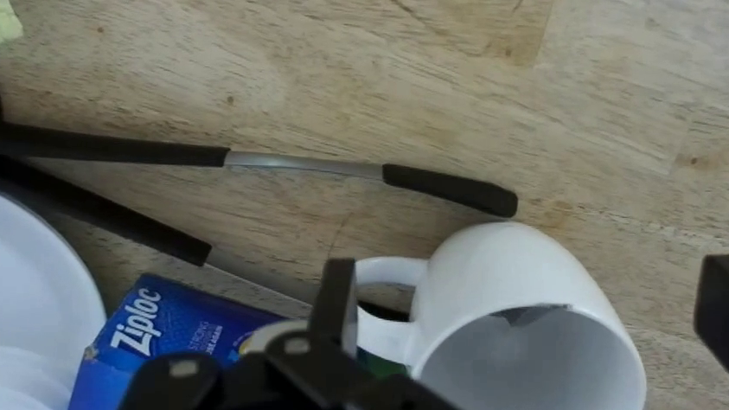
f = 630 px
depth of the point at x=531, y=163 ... 12.7 in.
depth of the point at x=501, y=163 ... 12.8 in.
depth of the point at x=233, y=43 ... 12.0 in.
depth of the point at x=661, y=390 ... 14.8 in.
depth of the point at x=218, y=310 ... 13.6 in.
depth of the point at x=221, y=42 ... 12.0 in.
